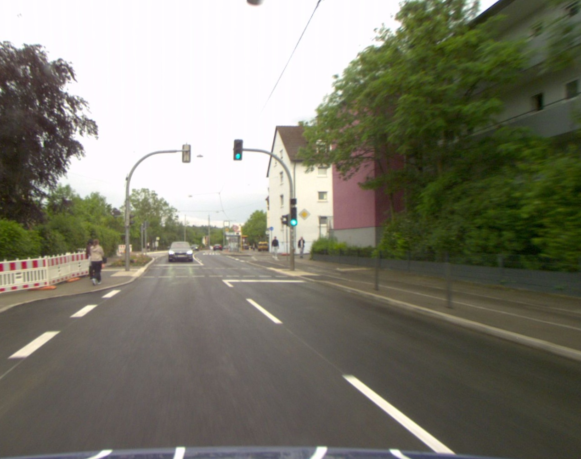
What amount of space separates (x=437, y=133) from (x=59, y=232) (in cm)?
1755

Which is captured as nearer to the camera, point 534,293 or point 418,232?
point 534,293

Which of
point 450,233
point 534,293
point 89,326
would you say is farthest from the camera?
point 450,233

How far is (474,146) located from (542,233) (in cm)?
478

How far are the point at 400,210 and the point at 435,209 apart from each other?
6.66m

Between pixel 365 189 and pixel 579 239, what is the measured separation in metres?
12.7

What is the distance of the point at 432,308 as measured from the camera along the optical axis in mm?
10352

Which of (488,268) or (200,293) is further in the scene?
(488,268)

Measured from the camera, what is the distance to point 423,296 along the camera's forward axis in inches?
498

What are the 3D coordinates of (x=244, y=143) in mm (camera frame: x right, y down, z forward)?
(-2445, -4156, 20523)

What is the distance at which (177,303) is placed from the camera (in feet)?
33.7

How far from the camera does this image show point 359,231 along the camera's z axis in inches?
1053

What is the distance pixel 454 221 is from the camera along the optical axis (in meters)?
17.5

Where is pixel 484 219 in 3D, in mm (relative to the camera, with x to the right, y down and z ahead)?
(5945, -319, 15873)

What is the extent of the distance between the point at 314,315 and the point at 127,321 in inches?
156

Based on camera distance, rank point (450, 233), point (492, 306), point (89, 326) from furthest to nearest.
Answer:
point (450, 233)
point (492, 306)
point (89, 326)

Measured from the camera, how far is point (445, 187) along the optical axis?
17699 millimetres

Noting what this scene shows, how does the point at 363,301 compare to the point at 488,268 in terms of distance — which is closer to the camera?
the point at 363,301

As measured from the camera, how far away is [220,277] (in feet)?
56.7

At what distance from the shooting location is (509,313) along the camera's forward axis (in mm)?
10583

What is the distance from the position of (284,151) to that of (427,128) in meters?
32.8

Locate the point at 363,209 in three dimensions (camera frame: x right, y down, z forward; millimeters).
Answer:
(3742, -1126, 26214)

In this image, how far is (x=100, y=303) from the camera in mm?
10521
